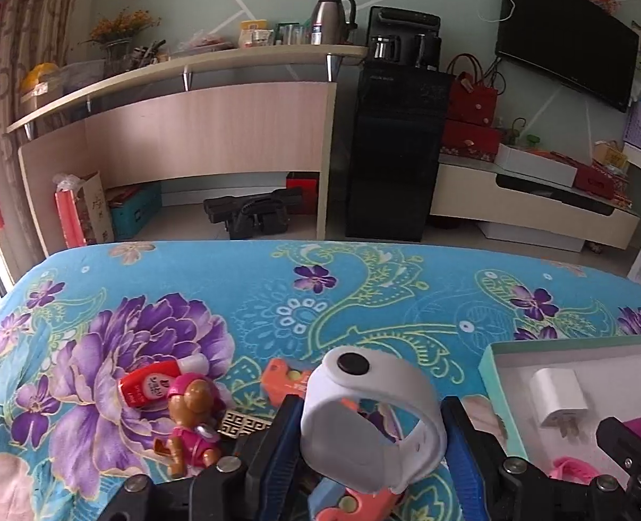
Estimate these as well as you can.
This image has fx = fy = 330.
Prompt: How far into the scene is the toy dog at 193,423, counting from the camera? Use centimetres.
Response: 17.4 cm

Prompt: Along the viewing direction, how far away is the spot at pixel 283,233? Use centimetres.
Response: 128.9 cm

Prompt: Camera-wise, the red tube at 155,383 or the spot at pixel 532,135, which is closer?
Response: the red tube at 155,383

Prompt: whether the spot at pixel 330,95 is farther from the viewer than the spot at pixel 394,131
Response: no

